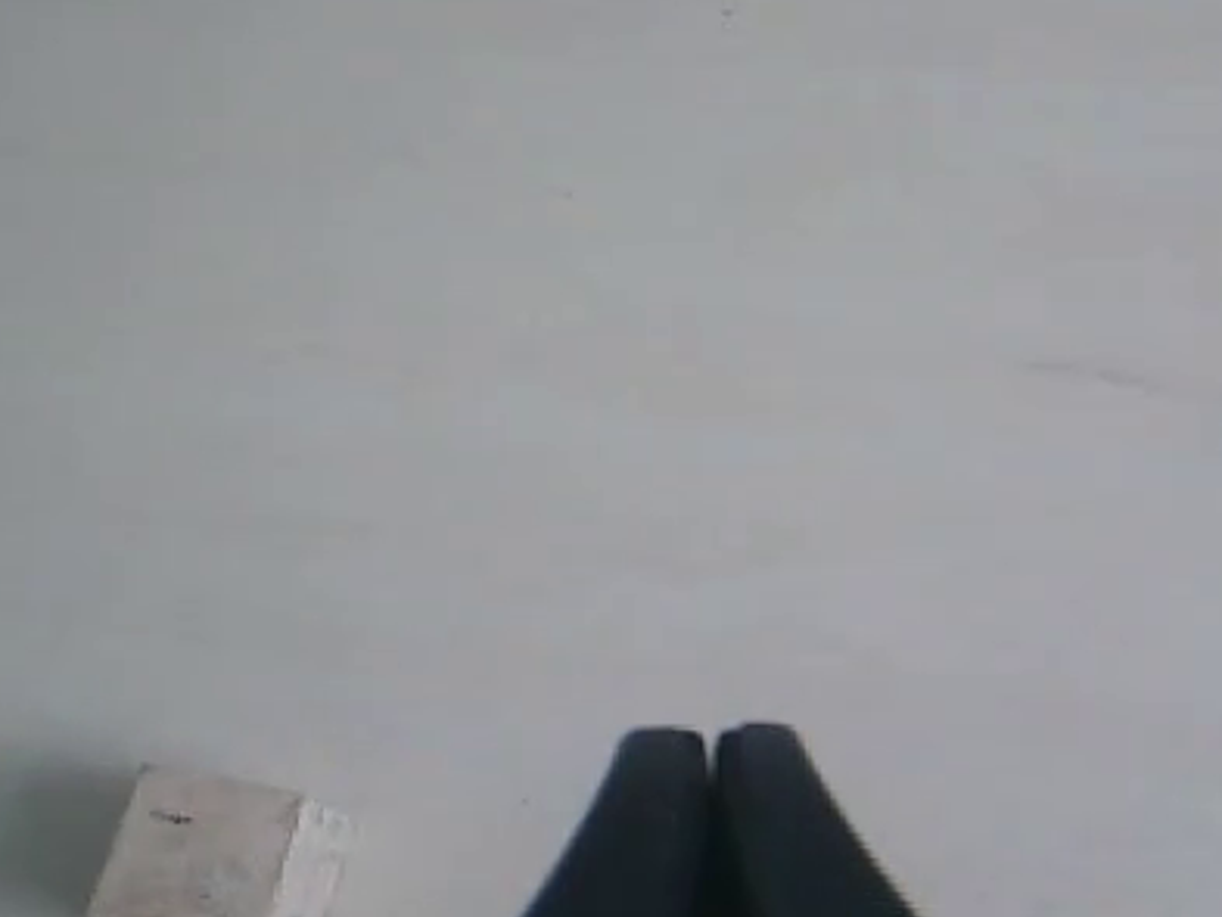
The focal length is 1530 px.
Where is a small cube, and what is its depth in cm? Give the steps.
Location: (222, 865)
Edges: (115, 841), (330, 903)
Apparent size = √((330 - 115)² + (903 - 841)²) = 224 px
Real size ≈ 5.1 cm
Depth = focal length × real size / apparent size = 1530 × 5.1 / 224 = 34.8 cm
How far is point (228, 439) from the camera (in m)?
0.42
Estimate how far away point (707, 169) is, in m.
0.43
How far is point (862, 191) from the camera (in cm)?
42.7
